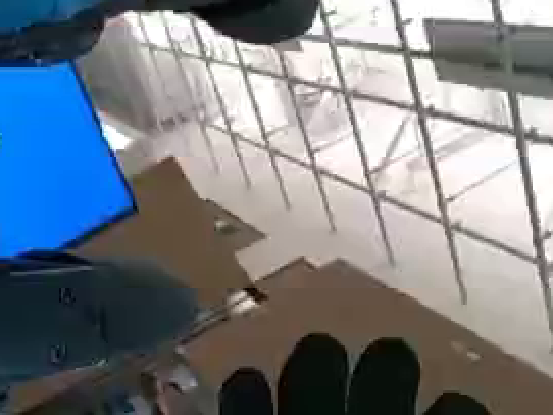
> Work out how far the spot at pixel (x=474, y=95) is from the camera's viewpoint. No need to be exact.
380 cm.
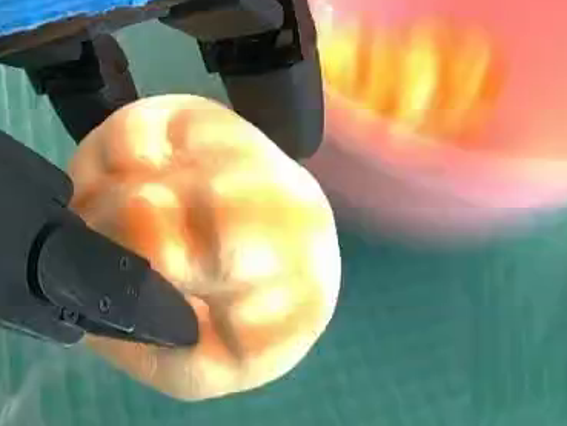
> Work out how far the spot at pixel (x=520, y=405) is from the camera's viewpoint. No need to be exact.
28 cm.
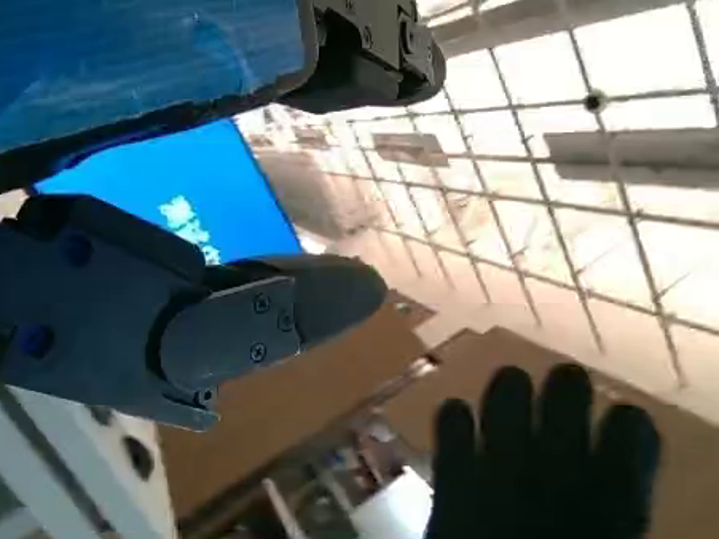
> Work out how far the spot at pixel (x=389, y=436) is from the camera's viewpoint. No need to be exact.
362 cm.
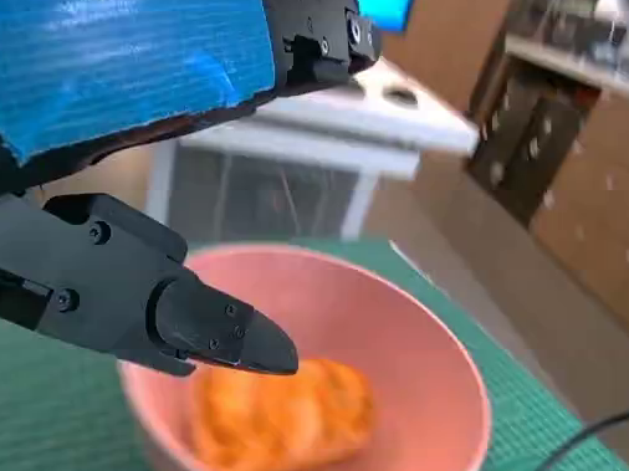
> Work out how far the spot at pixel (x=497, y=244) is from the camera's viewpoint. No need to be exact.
268 cm.
